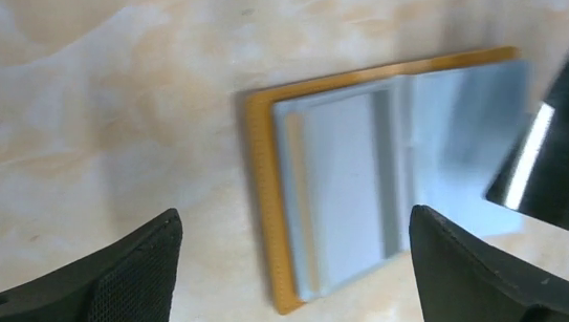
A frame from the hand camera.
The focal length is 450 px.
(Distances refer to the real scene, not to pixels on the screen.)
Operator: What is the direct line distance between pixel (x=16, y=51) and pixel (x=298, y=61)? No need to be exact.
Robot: 10 centimeters
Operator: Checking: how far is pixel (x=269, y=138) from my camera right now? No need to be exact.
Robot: 19 centimeters
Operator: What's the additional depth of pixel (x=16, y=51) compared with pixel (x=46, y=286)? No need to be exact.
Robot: 6 centimeters
